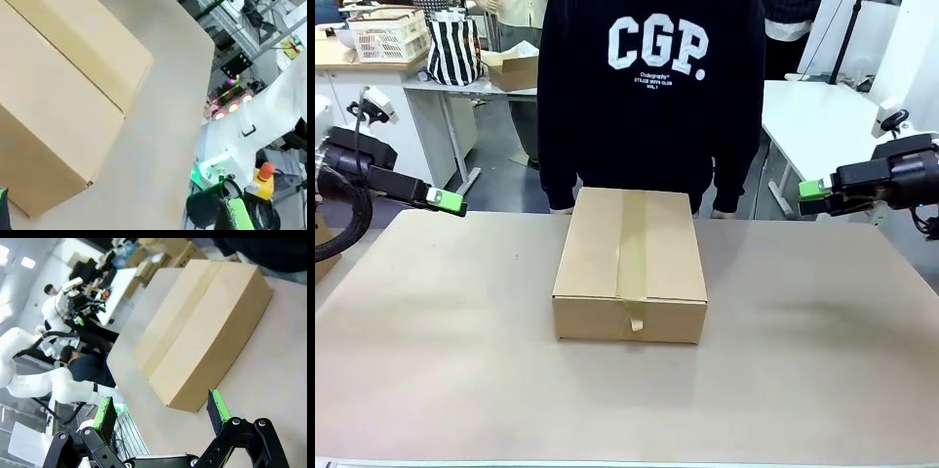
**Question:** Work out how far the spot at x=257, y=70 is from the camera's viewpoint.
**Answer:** 2.076 meters

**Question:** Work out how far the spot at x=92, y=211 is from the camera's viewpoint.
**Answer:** 0.448 meters

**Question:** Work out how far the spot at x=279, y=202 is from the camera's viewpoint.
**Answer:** 1.141 meters

